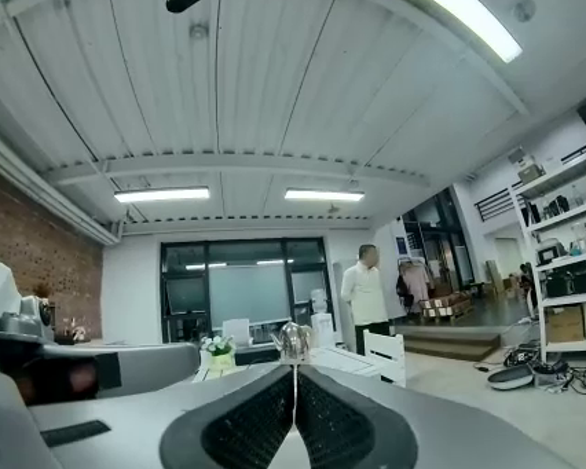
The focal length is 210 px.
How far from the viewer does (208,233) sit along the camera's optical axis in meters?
4.008

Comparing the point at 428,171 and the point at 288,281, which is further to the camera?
the point at 288,281

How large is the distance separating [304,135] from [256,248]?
2709 mm

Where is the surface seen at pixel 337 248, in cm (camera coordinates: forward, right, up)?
(458.9, 99.8, -29.7)

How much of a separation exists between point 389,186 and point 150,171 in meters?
3.569

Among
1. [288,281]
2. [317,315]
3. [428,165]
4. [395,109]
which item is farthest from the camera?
[288,281]

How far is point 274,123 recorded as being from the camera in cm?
207.1

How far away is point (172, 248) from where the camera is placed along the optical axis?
13.019 feet

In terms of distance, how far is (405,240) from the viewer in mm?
5027

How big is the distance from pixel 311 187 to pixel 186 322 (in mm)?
3377

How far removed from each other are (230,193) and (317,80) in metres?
2.095

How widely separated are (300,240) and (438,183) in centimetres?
297.8

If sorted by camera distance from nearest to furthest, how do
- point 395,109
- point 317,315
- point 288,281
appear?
point 395,109 → point 317,315 → point 288,281

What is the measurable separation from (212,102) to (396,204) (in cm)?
372.8

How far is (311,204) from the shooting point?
391.5 centimetres

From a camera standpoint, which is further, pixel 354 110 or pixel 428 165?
pixel 428 165

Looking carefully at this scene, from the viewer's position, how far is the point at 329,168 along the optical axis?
2.682 meters

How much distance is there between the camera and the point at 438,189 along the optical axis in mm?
3201

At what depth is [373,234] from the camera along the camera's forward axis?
4.921 metres

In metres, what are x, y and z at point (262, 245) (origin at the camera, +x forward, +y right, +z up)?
(4.466, -0.667, -0.230)

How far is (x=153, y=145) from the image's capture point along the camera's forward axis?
201.5 cm

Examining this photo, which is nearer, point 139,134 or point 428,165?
point 139,134

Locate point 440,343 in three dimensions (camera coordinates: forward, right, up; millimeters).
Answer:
(2614, 2368, -1662)
